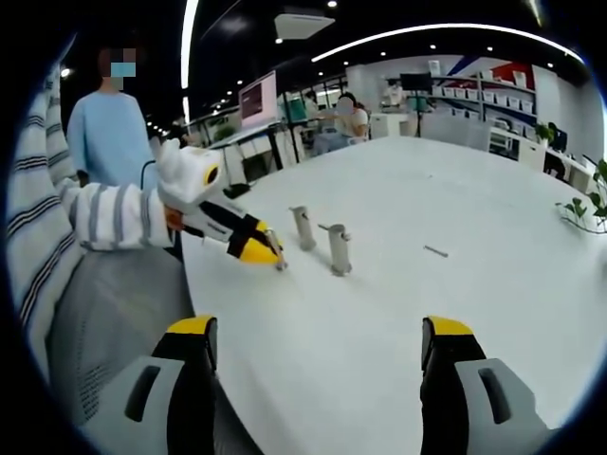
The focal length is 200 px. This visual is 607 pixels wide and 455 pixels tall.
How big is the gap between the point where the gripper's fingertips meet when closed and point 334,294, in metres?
0.103

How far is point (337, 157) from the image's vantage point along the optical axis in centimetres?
73.2

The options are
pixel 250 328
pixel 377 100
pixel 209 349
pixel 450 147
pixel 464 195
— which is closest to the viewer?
pixel 209 349

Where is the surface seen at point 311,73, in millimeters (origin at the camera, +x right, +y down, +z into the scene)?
(-23, -1646, 1621)

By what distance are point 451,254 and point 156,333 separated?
1.320 feet

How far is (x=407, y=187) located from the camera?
16.71 inches

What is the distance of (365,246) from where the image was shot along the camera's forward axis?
0.934 ft

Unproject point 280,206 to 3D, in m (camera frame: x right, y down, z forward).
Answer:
(-0.076, -0.057, 0.451)

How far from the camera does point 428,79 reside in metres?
2.423

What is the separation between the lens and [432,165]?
1.751 feet

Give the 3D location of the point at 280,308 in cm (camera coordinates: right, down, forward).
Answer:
(-3.9, 9.1, 22.0)

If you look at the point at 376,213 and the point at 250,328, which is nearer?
the point at 250,328

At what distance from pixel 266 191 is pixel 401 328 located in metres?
0.488

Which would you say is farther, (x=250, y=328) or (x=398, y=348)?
(x=250, y=328)

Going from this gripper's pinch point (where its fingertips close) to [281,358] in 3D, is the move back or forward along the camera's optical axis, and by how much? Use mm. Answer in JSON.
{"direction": "forward", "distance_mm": 41}

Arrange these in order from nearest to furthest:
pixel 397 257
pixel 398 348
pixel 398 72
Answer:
pixel 398 348
pixel 397 257
pixel 398 72

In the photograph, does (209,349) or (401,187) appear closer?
(209,349)

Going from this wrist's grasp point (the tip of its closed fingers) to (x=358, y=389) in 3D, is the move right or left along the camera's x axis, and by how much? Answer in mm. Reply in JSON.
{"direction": "right", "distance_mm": 35}

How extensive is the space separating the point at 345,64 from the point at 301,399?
6604mm

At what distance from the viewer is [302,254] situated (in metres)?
0.296

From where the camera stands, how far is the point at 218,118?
14.182 feet

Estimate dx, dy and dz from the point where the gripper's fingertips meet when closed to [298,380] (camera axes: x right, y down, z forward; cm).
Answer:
(-1.8, 7.4, 1.9)

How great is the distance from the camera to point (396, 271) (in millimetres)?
233

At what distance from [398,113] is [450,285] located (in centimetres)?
493.0

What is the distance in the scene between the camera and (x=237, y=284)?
0.863 ft

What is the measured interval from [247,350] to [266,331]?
0.102 feet

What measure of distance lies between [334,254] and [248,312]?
0.127 meters
